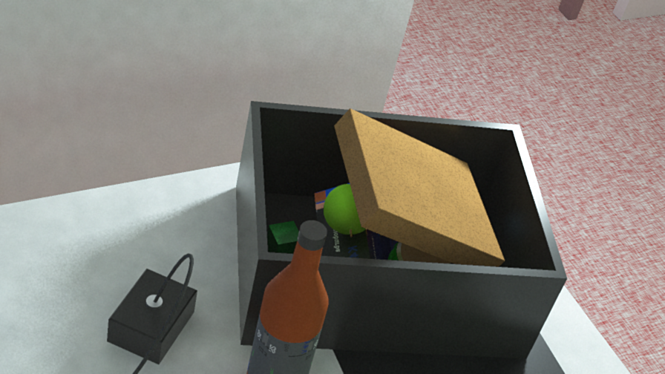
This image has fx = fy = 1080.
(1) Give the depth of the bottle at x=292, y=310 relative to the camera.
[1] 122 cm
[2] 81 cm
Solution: 1
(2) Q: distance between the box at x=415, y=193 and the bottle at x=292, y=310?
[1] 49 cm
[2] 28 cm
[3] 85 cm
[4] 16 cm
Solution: 2
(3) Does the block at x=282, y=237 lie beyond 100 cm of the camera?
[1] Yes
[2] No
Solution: 1
